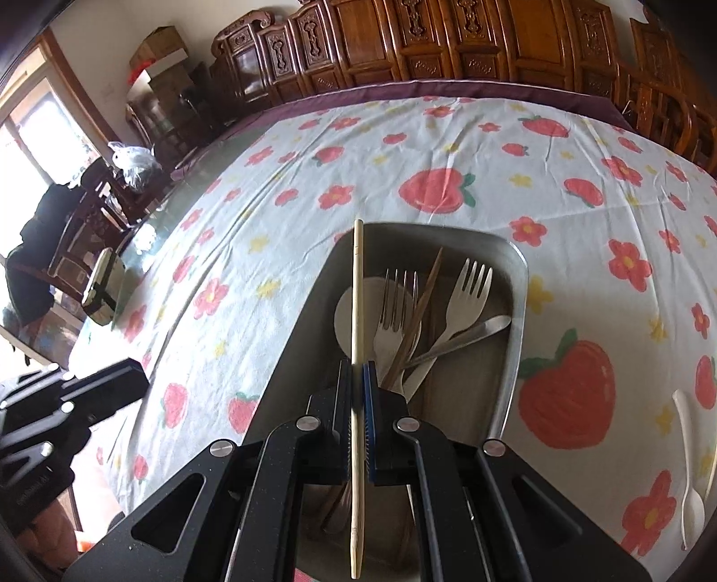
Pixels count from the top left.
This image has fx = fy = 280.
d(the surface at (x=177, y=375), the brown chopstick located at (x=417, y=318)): 24.7 cm
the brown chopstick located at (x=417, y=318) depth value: 16.9 cm
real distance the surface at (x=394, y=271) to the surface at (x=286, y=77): 144.1 cm
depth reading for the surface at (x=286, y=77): 102.1 cm
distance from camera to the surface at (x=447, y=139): 30.9 cm
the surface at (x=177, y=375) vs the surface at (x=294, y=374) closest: The surface at (x=294, y=374)
